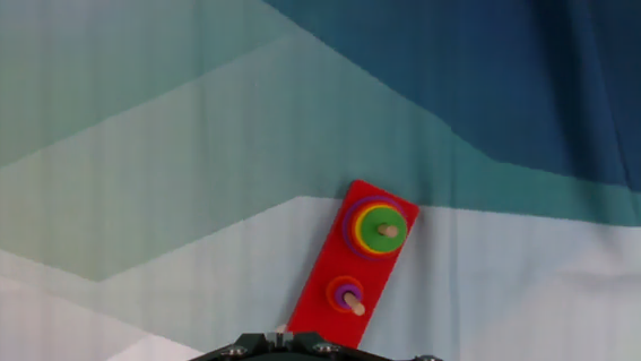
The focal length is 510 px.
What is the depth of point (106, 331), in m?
0.419
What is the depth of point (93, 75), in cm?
40.8
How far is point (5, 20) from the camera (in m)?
0.402
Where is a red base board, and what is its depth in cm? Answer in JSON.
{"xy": [321, 297], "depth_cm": 41.7}
